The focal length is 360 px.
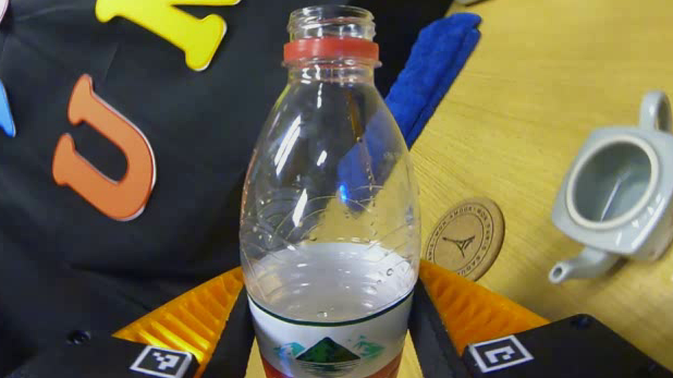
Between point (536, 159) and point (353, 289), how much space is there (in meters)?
0.217

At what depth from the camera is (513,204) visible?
0.805 feet

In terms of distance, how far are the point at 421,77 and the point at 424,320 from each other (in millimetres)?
439

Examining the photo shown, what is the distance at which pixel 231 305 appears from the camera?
109 millimetres

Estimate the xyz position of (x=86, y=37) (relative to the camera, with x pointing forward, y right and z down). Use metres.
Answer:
(0.500, -0.507, -0.310)

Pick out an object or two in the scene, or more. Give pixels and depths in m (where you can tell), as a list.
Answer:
- pale grey teapot (623, 189)
- clear water bottle (330, 232)
- round brown coaster (465, 238): 0.274 m

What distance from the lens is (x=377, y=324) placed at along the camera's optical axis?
10.0 cm

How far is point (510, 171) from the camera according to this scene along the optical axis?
26.6 cm

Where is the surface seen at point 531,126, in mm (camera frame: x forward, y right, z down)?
(261, 168, -52)

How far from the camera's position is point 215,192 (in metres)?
0.639

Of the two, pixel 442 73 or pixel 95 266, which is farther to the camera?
pixel 95 266

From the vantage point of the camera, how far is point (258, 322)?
0.351ft

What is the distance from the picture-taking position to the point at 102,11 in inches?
18.53

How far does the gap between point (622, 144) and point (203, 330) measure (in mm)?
167

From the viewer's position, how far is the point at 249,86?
0.550 meters

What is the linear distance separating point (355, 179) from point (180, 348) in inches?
2.93

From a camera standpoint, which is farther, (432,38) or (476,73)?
(432,38)
